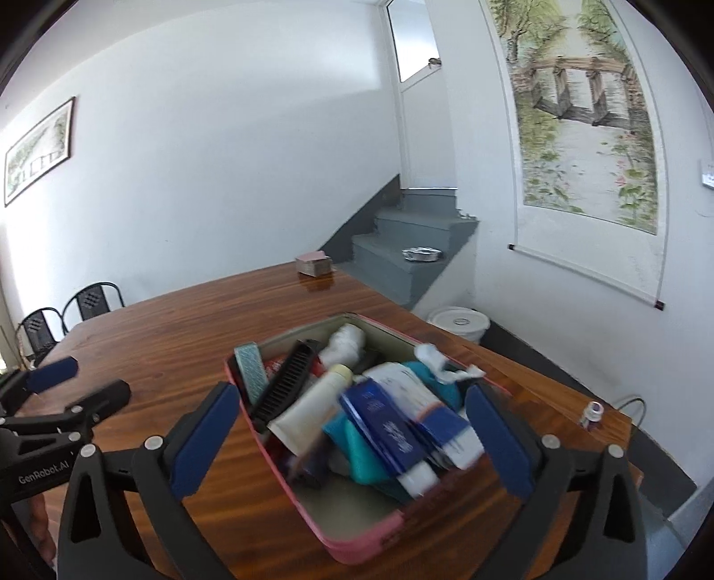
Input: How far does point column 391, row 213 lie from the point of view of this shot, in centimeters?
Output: Close to 201.4 cm.
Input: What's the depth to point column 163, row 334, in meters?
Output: It's 0.481 m away.
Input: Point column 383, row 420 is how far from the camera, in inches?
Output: It's roughly 6.3 in from the lens.
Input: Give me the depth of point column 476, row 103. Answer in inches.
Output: Somewhere near 40.0 in.
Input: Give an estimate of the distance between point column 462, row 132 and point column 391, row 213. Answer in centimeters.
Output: About 89.6 cm apart.
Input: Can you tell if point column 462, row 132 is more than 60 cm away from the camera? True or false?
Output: True
